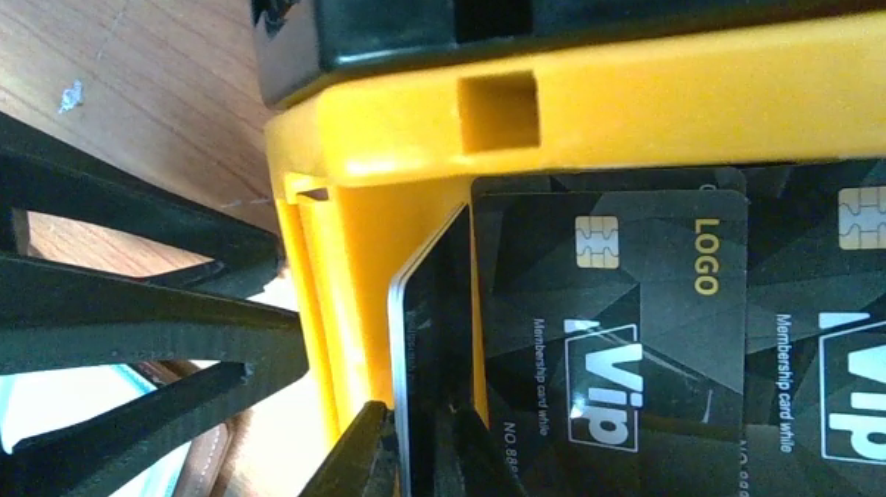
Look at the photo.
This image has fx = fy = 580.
Input: What two moves in the plane normal to the approach direction would put the TCP in line with the card at [612, 281]?
Output: right: 3.7cm, up: 1.1cm
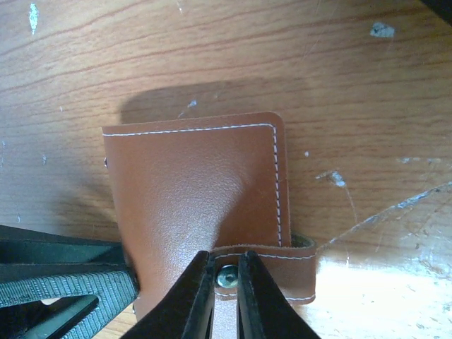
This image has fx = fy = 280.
Input: What two moves in the plane normal to the approach direction would put the TCP in line with the silver stud at [228, 273]?
Output: left: 0.1cm, down: 0.3cm
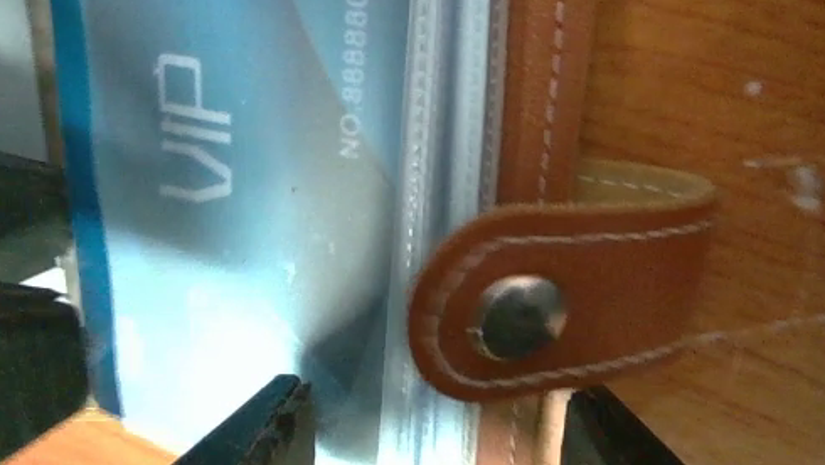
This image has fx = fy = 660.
Input: What two moves in the plane normal to the approach direction would put the TCP in line with the blue VIP card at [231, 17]?
Output: left: 2.7cm, up: 5.3cm
